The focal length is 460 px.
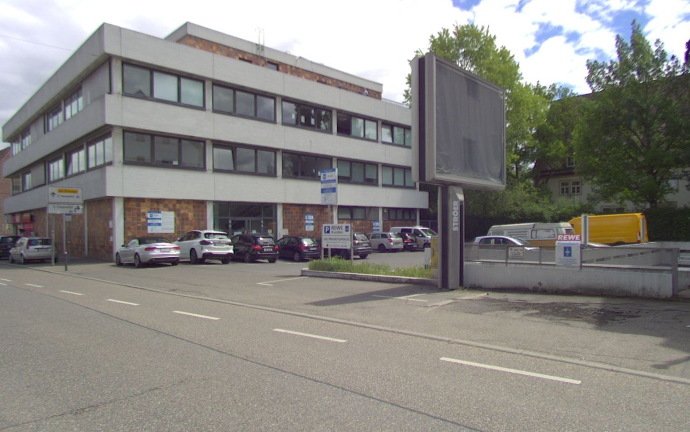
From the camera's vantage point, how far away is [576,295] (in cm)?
949

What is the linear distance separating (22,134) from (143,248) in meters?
32.9

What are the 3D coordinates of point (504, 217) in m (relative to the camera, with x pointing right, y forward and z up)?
(14.39, 41.06, -0.09)

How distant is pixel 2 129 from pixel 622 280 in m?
57.0

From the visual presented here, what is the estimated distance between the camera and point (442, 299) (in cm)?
943

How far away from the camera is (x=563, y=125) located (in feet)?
191

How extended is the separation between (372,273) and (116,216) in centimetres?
1707

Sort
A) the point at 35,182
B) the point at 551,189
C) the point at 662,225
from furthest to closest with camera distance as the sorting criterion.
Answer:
the point at 551,189 → the point at 35,182 → the point at 662,225

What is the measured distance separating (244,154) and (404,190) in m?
15.2

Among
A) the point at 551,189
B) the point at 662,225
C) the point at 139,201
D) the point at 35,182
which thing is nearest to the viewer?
the point at 139,201

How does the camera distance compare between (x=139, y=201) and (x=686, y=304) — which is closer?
(x=686, y=304)

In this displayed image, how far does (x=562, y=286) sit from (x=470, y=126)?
14.5 feet

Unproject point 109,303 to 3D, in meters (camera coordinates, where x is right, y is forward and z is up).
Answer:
(-5.23, 10.28, -1.89)

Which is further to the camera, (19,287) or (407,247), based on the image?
(407,247)

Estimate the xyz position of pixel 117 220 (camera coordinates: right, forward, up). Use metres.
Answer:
(-12.19, 24.90, -0.24)

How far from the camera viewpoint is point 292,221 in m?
32.9

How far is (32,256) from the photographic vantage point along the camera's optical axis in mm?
24925

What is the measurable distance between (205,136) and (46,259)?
10906 millimetres

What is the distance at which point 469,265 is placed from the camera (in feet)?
37.5

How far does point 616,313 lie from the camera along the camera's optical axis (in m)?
7.39

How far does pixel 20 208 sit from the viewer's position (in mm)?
40796

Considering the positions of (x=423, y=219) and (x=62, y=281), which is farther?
(x=423, y=219)

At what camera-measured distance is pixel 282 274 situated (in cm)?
1648
